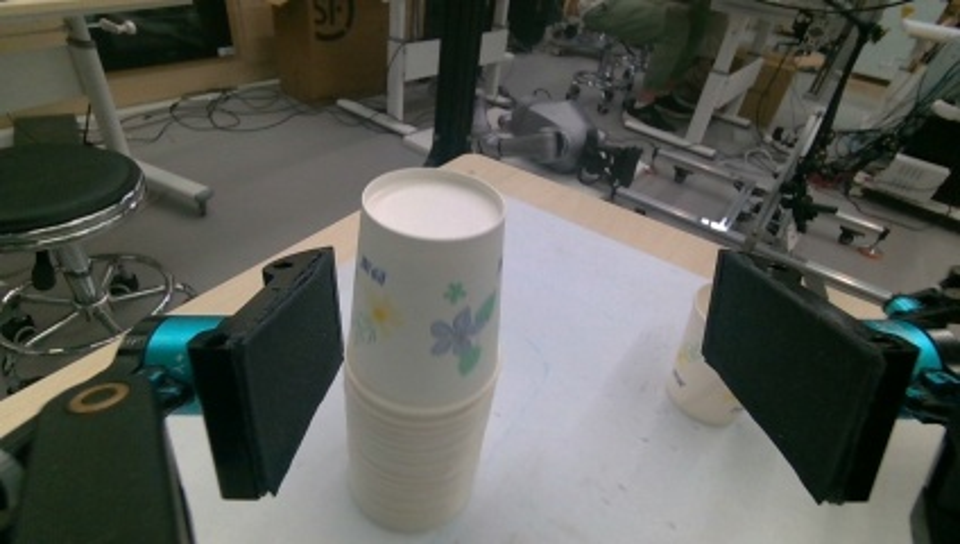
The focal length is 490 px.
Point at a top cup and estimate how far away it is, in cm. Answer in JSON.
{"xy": [424, 323], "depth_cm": 18.3}
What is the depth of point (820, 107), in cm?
149.6
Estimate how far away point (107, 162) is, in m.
0.93
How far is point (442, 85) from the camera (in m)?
1.30
